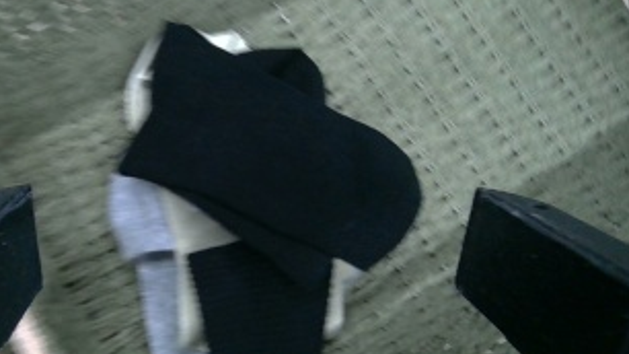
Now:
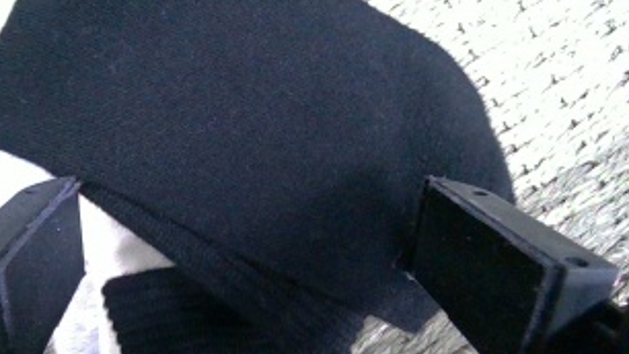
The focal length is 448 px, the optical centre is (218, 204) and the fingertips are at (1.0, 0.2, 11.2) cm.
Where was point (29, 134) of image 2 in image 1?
[157, 171]
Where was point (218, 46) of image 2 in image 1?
[251, 128]
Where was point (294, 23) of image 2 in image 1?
[291, 118]
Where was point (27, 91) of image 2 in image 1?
[156, 150]
